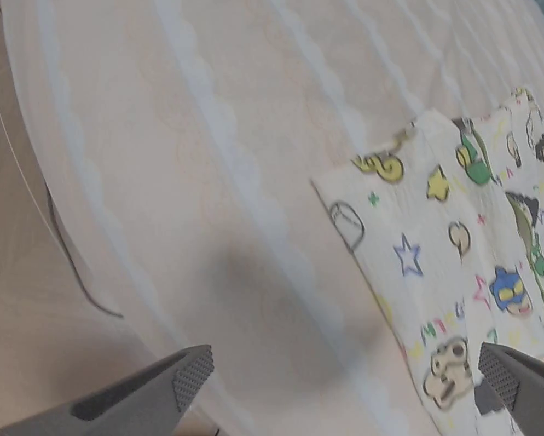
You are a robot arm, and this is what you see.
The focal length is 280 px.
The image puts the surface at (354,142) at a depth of 16.9 centimeters.
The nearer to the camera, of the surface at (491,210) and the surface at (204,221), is the surface at (204,221).
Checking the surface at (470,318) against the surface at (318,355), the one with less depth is the surface at (318,355).
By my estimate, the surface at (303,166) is 15.6 centimeters from the camera.
